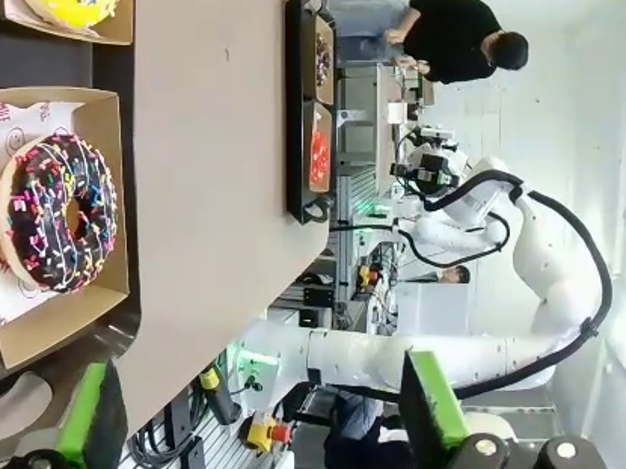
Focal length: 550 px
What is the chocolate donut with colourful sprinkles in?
An open cardboard box
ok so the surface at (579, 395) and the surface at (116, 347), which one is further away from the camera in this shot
When the surface at (579, 395) and the surface at (116, 347) are compared by camera distance, the farther is the surface at (579, 395).
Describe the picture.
A sideways view from a robot's gripper shows boxed donuts in black trays on a table, with a white robot arm and people in a workspace beyond.
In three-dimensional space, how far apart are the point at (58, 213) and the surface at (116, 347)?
The real-world distance between the point at (58, 213) and the surface at (116, 347) is approximately 14.0 cm.
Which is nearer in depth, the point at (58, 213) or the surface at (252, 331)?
Between the point at (58, 213) and the surface at (252, 331), the one closer to the camera is the point at (58, 213).
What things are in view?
Donuts in cardboard boxes, black trays, a table, a white robot arm, green-tipped gripper fingers, cables and people.
